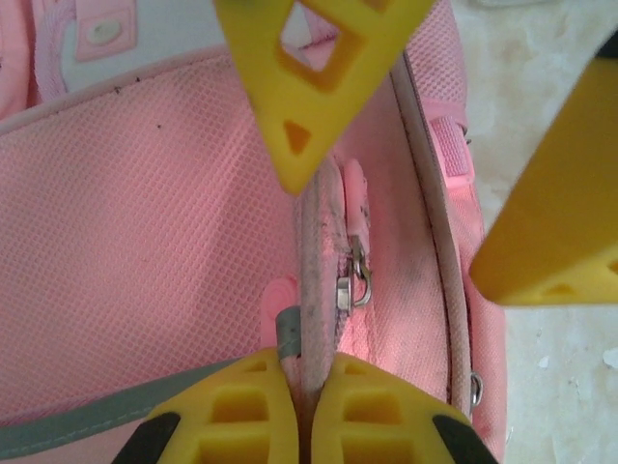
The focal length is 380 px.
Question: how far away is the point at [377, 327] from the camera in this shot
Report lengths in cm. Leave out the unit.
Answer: 10.3

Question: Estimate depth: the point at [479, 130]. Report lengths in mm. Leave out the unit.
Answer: 241

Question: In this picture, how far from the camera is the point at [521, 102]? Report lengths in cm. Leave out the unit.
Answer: 24.7

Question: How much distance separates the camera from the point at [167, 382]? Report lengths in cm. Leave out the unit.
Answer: 11.7

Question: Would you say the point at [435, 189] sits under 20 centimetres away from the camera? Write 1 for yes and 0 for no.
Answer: 1

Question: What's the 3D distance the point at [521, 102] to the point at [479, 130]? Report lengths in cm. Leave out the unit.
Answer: 3.8

